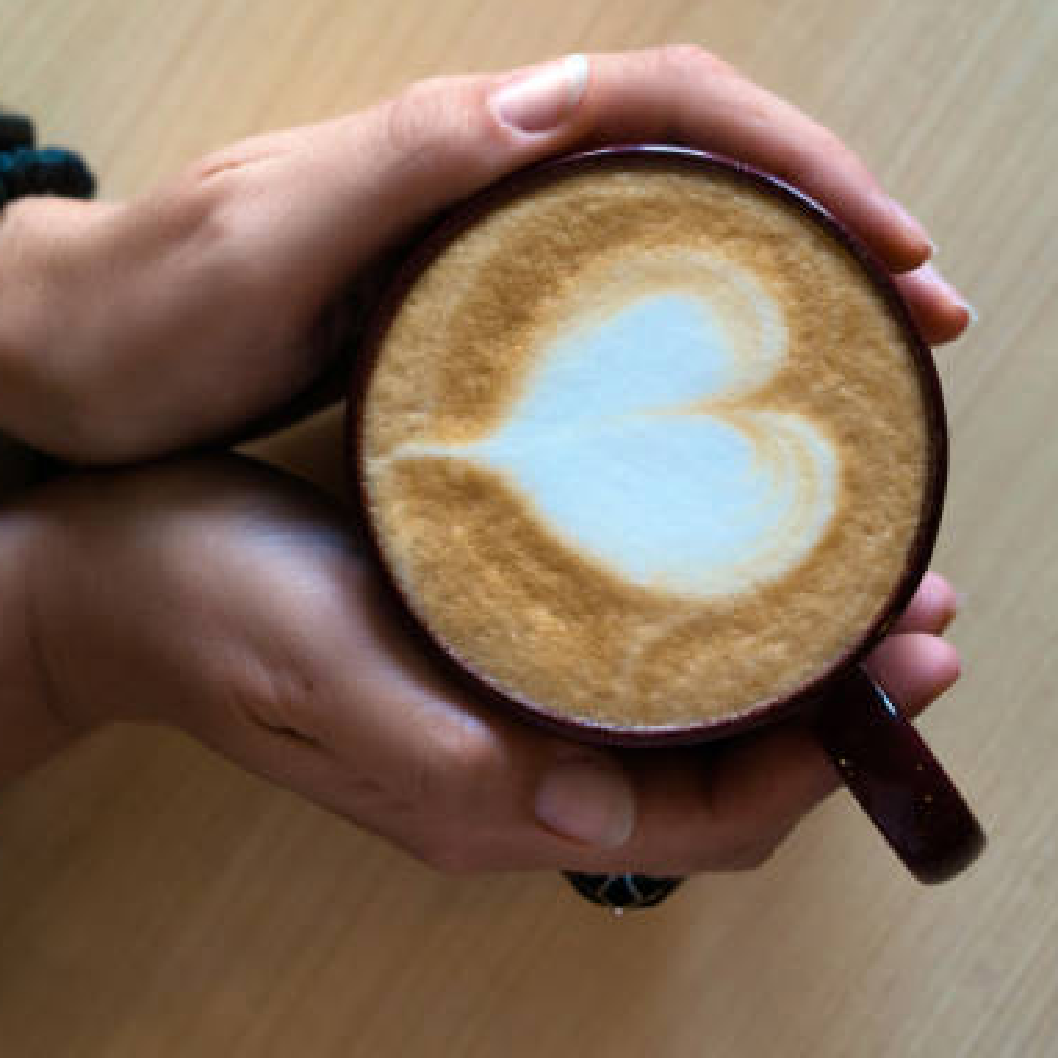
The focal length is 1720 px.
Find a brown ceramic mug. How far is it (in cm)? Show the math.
Location: (660, 469)
Edge pixels: (466, 203), (959, 868)
Size in the image = √((959 - 466)² + (868 - 203)²) = 828 px
Physical size ≈ 12.2 cm
Distance from the camera = focal length × physical size / size in the image = 1720 × 12.2 / 828 = 25.3 cm
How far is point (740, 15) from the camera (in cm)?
33.9
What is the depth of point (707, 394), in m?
0.254
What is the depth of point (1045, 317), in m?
0.336
